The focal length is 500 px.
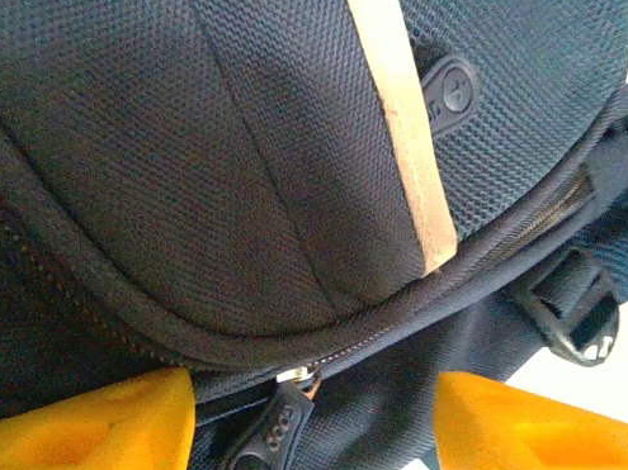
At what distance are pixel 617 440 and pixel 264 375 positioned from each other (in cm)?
5.7

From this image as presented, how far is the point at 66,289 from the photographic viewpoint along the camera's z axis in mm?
74

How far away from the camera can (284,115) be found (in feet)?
0.251

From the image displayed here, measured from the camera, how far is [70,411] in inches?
2.91

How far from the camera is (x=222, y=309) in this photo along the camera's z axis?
84 mm

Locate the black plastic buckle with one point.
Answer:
(572, 309)

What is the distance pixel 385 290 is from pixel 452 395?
0.023 metres

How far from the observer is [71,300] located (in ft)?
0.247

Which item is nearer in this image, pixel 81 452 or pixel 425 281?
pixel 81 452

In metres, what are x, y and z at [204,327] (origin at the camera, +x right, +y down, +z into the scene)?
(-0.018, 0.015, 0.084)

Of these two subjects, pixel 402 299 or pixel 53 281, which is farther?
pixel 402 299

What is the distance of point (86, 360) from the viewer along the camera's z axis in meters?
0.083

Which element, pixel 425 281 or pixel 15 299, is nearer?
pixel 15 299

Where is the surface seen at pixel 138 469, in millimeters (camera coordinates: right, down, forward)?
(-23, 31, 67)

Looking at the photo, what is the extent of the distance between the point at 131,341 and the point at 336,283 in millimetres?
37

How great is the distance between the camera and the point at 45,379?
0.081 m

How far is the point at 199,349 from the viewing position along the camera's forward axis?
0.083 meters

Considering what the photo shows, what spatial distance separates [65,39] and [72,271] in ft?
0.106
